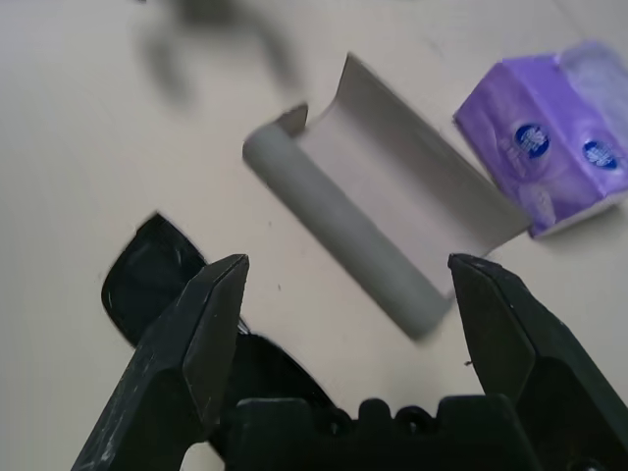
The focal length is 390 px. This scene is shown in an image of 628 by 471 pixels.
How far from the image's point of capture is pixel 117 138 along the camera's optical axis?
23.0cm

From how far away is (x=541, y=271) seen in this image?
27.4 cm

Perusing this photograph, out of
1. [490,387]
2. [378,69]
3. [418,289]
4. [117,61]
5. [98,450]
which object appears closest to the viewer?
[98,450]

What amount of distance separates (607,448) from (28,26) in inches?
13.45

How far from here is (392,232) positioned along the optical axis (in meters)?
0.253

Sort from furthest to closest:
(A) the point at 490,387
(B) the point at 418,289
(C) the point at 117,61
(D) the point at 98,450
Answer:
(C) the point at 117,61 > (B) the point at 418,289 > (A) the point at 490,387 > (D) the point at 98,450

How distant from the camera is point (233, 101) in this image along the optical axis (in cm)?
26.7

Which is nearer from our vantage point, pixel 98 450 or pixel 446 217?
pixel 98 450

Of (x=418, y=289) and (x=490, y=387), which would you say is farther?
(x=418, y=289)

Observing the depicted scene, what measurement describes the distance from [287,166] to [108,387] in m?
0.144

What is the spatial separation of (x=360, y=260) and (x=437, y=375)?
0.257 ft

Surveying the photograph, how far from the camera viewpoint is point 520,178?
0.908 ft

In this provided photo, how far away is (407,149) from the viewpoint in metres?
0.254

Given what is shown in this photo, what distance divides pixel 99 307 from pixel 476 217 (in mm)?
221

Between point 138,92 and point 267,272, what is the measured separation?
0.479 ft

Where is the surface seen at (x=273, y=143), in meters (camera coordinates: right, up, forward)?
(-0.022, 0.054, 0.230)

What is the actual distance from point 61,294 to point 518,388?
7.60 inches

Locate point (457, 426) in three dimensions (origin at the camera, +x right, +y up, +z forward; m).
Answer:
(0.022, -0.029, 0.058)

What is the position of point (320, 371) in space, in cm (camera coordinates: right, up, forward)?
(0.6, -7.1, 20.2)

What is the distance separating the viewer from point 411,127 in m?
0.241

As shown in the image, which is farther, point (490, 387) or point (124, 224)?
point (124, 224)

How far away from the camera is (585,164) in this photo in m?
0.241

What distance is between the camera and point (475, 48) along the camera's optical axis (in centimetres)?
38.2
